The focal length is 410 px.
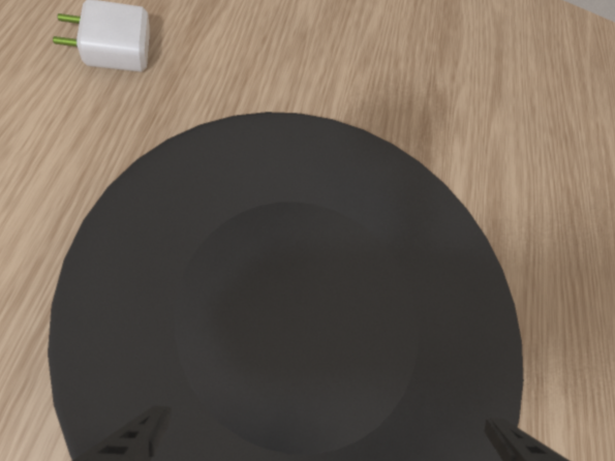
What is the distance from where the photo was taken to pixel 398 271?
246 mm

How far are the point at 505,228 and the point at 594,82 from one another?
21.0cm

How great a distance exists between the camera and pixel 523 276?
0.275 meters

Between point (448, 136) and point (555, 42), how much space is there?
189 millimetres

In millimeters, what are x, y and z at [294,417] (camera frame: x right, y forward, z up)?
(-7, 198, -91)

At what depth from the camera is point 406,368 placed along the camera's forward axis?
0.224 m

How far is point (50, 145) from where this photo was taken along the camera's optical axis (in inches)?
8.83

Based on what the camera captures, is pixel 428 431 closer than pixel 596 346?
Yes

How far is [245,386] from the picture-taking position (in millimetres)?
198

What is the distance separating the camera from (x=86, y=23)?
0.779ft

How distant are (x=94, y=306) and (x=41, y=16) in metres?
0.202

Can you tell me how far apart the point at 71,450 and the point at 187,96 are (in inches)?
7.98

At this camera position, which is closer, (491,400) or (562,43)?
(491,400)

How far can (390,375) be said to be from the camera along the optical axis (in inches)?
8.64

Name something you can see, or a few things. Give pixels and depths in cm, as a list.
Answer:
- charger (110,35): 23.8 cm
- plate (288,325): 21.6 cm

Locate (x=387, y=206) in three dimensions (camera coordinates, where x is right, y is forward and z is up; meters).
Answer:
(0.049, 0.255, 0.015)

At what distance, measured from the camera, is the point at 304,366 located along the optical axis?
209mm

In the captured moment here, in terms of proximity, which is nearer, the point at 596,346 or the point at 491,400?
the point at 491,400
